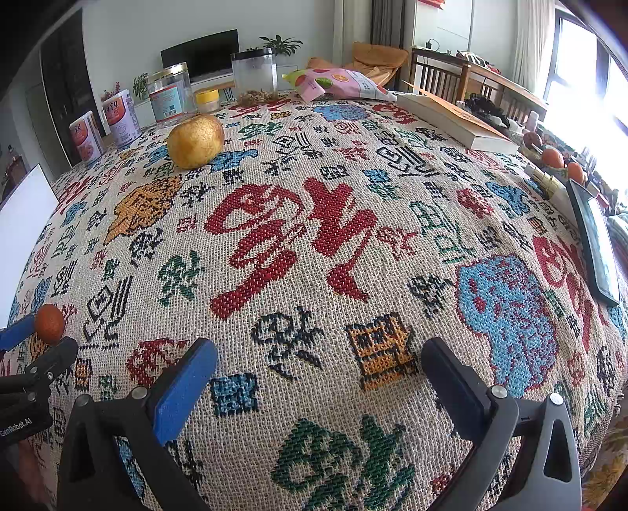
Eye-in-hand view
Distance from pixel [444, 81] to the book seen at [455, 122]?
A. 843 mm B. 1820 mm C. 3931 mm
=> B.
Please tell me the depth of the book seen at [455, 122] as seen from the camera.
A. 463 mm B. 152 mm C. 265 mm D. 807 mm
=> C.
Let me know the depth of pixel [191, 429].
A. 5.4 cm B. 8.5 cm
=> B.
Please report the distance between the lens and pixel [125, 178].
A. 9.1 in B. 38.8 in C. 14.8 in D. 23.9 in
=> A.
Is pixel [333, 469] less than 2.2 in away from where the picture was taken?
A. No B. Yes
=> A.
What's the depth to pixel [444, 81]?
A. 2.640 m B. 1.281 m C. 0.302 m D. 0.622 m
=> B.
